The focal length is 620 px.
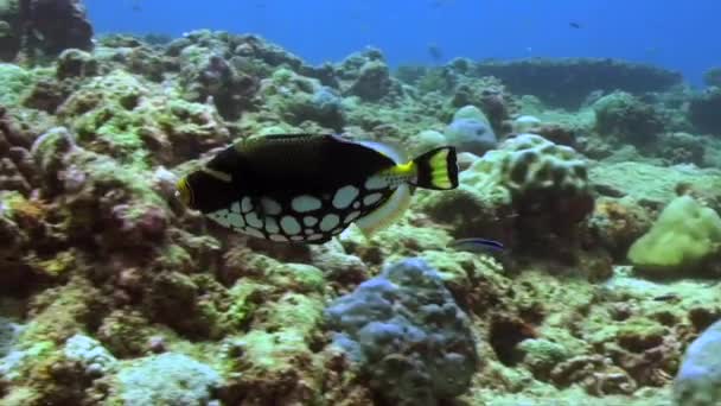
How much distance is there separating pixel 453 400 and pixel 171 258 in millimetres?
2067

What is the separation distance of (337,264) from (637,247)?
393cm

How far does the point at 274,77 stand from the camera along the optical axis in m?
11.6

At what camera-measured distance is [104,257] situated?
12.1 ft

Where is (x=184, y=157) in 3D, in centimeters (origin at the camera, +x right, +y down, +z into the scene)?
(-145, -38, 509)

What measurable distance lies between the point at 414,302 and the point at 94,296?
2.01 meters

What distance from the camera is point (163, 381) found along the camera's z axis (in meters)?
3.10

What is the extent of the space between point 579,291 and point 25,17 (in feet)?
35.1

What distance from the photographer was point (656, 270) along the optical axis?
6645mm

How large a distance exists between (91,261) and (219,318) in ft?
2.78

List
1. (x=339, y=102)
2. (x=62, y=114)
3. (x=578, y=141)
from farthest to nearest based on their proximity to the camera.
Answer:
(x=578, y=141) → (x=339, y=102) → (x=62, y=114)

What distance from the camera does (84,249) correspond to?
3.78 metres

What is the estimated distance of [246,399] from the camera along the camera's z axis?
327cm

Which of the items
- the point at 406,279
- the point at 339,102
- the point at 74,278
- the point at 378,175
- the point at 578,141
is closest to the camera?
the point at 378,175

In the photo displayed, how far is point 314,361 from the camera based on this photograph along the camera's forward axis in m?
3.57

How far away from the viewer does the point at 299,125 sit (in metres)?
10.1

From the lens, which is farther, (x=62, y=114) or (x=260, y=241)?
(x=62, y=114)

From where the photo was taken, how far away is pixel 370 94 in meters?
15.9

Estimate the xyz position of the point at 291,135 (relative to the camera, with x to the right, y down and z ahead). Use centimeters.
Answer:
(-28, -27, 247)

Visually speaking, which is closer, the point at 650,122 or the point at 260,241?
the point at 260,241

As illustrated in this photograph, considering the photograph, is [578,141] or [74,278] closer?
[74,278]

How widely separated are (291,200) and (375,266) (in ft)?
9.08

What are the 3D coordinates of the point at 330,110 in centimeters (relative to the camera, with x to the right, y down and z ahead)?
(-53, -160, 1070)
